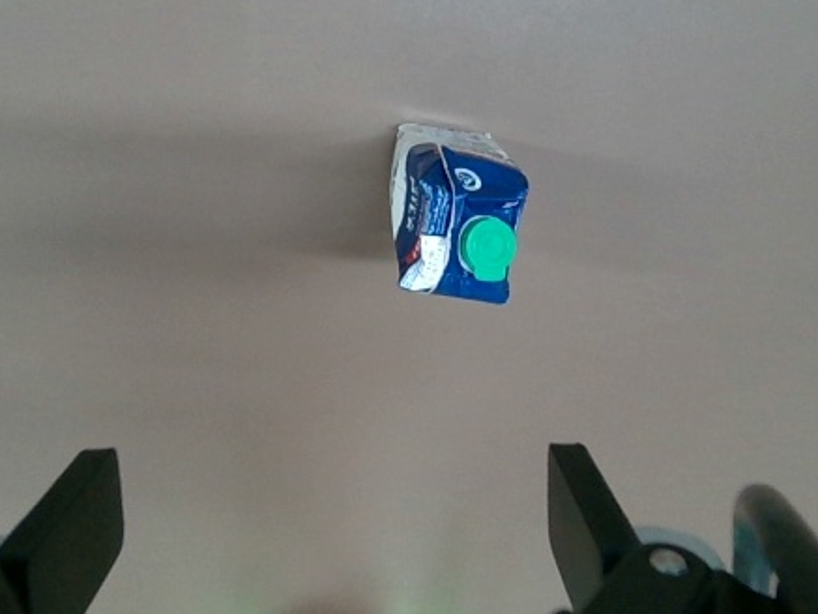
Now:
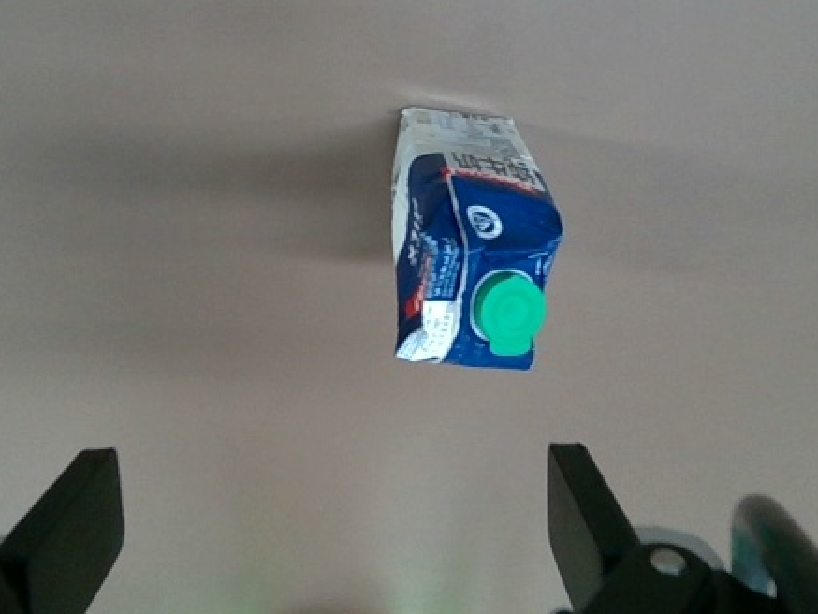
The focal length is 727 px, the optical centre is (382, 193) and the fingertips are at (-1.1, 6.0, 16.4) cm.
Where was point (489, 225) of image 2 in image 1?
[472, 182]
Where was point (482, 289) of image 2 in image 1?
[466, 229]
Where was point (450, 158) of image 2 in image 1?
[440, 144]
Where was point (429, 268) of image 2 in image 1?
[425, 209]
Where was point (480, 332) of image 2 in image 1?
[465, 264]
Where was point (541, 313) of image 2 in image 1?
[513, 249]
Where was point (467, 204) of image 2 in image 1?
[454, 166]
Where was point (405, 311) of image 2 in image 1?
[404, 261]
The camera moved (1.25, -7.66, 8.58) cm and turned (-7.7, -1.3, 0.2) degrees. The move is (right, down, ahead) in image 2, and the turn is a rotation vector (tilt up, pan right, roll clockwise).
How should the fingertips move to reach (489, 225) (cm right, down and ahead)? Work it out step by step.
Same point in image 1: (472, 182)
Lens distortion: small
Without the rotation = (472, 182) rotated by (7.7, 1.3, -0.2) degrees = (490, 83)
Shift in y = 83 - 225 = -142 px
Pixels from centre = 83 - 193 = -110 px
Depth = (focal length * move down - pixels from centre * move ahead) / shift = (727 * (-7.66) - (-110) * 8.58) / (-142) = (-5568.82 - (-943.8)) / (-142) = -4625.02 / (-142) = 32.6 cm
Right of the camera = (x - centre x) * depth / focal length = (489 - 382) * 32.6 / 727 = 4.8 cm
Down from the camera = (y - centre y) * depth / focal length = (225 - 193) * 32.6 / 727 = 1.4 cm
Offset = (right, down, depth) - fingertips = (4.8, 1.4, 32.6) - (-1.1, 6.0, 16.4) = (5.9, -4.6, 16.2) cm
Between the fingers? no
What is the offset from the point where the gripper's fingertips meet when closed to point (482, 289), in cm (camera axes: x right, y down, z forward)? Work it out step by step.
Same point in image 1: (466, 229)
Lens distortion: small
Without the rotation = (466, 229) rotated by (7.7, 1.3, -0.2) degrees = (483, 131)
Shift in y = 131 - 289 = -158 px
Pixels from centre = 131 - 193 = -62 px
Depth = (focal length * move down - pixels from centre * move ahead) / shift = (727 * (-7.66) - (-62) * 8.58) / (-158) = (-5568.82 - (-531.96)) / (-158) = -5036.86 / (-158) = 31.9 cm
Right of the camera = (x - centre x) * depth / focal length = (482 - 382) * 31.9 / 727 = 4.4 cm
Down from the camera = (y - centre y) * depth / focal length = (289 - 193) * 31.9 / 727 = 4.2 cm
Offset = (right, down, depth) - fingertips = (4.4, 4.2, 31.9) - (-1.1, 6.0, 16.4) = (5.5, -1.8, 15.5) cm
Between the fingers? no
